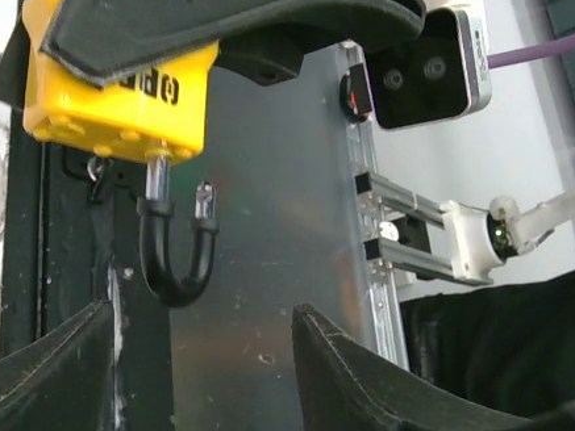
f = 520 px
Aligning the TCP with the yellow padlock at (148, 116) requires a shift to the left.
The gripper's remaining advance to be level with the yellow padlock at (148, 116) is 2.4 centimeters.
